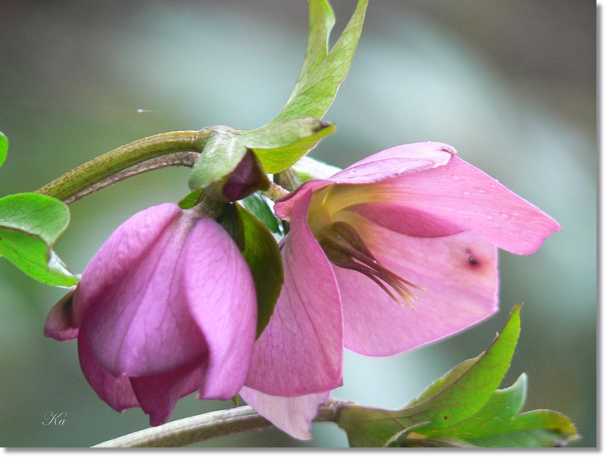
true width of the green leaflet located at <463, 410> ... 1.5 centimeters.
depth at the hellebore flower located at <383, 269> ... 14.7 centimeters.
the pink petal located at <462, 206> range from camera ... 14.2 centimeters.
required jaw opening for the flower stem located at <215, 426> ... 0.4 centimeters.
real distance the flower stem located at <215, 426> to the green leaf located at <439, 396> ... 4.1 centimeters.
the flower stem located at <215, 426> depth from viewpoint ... 15.6 centimeters.
